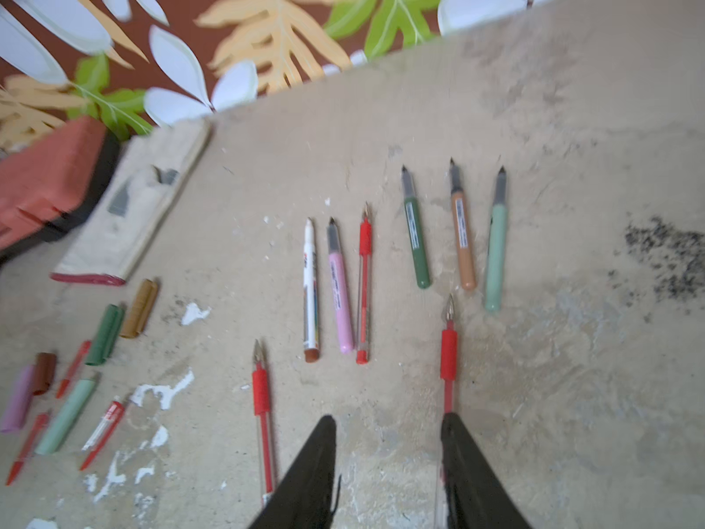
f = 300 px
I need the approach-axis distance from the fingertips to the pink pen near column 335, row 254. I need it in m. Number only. 0.168
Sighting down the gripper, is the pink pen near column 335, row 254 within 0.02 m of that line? No.
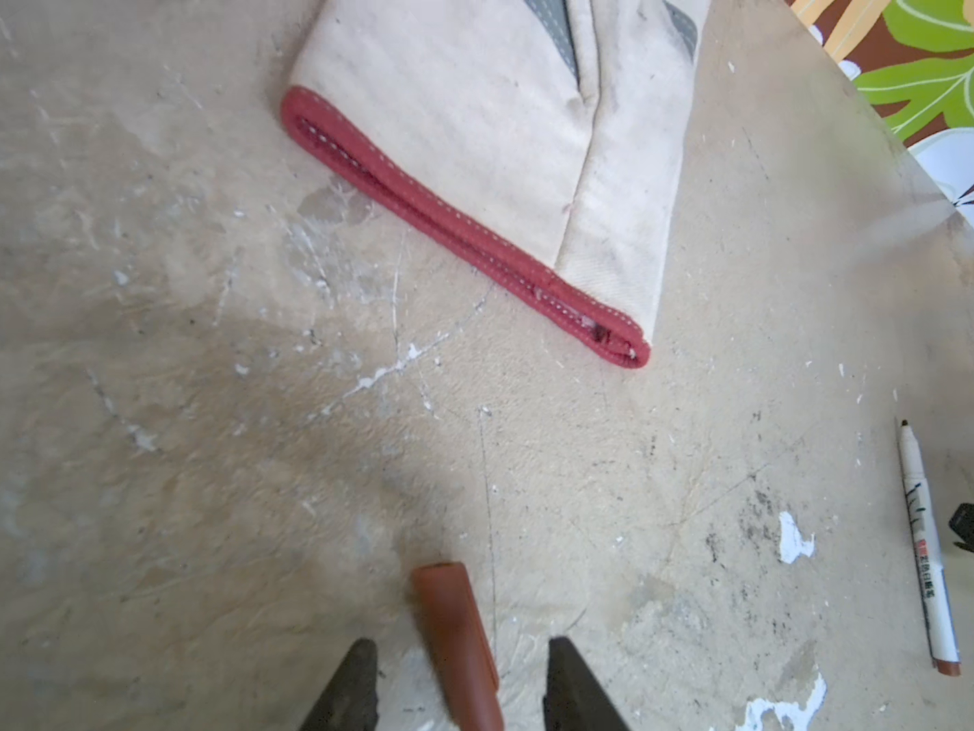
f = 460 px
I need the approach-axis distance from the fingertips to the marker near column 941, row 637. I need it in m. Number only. 0.106
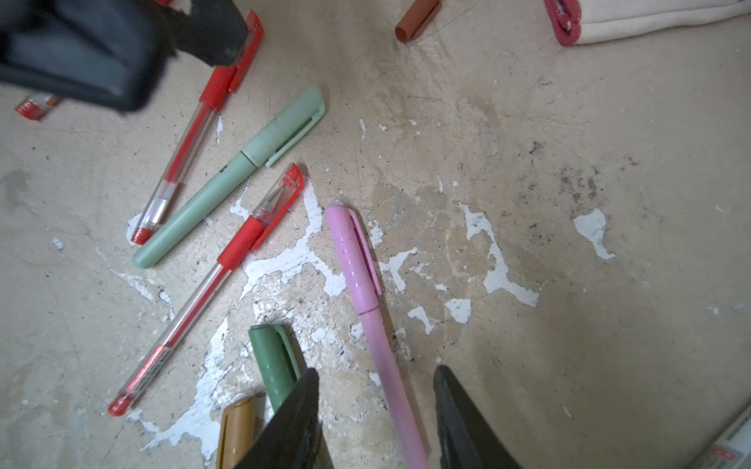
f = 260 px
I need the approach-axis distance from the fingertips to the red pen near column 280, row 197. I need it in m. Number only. 0.081
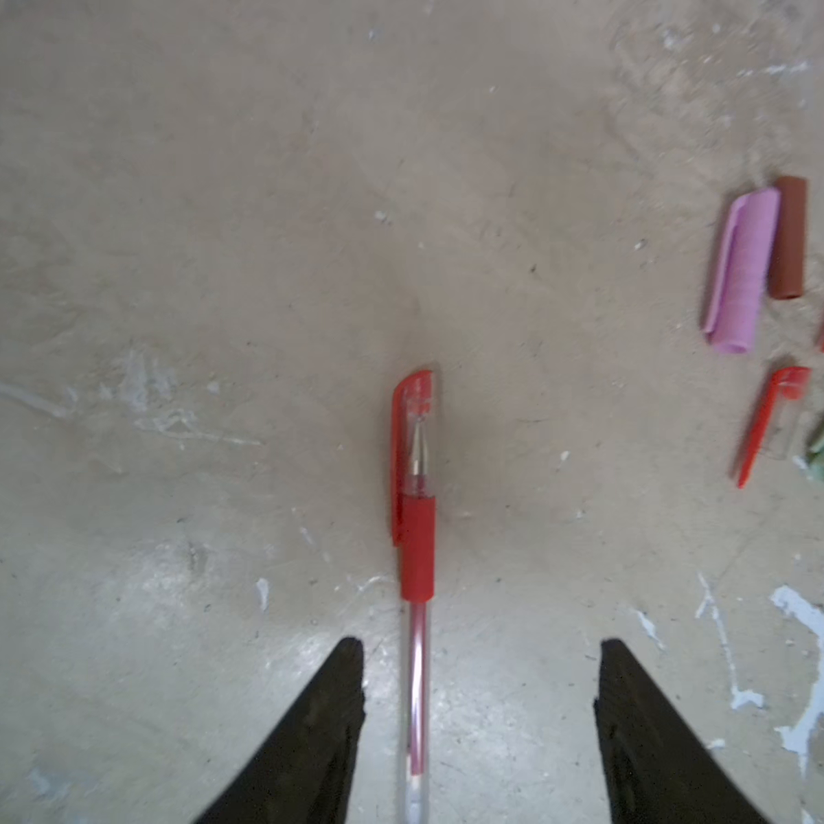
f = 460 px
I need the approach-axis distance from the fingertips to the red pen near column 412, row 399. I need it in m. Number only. 0.064
